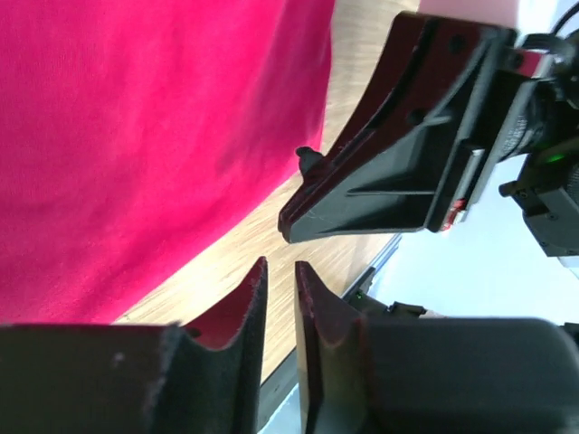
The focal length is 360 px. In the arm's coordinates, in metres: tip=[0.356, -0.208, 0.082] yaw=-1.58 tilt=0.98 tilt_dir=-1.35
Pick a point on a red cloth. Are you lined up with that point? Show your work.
Red cloth: pixel (156, 117)
Spot straight below the gripper: (178, 209)
Error right in the image ≈ 0.000 m
Error up in the image ≈ 0.049 m
Image right, in the arm's axes = (cos(yaw), sin(yaw)) = (cos(-1.58), sin(-1.58)) = (-0.009, -1.000)
Image up, in the arm's axes = (-sin(yaw), cos(yaw)) = (1.000, -0.009)
Move = error right × image right + error up × image up = 0.000 × (-0.009, -1.000) + 0.049 × (1.000, -0.009) = (0.049, 0.000) m
Target = tip + move = (0.356, -0.208) + (0.049, 0.000) = (0.405, -0.208) m
Length of the move = √(0.049² + 0.000²) = 0.049 m
Lined up (within 0.02 m)? 0.049 ≥ 0.02, so no
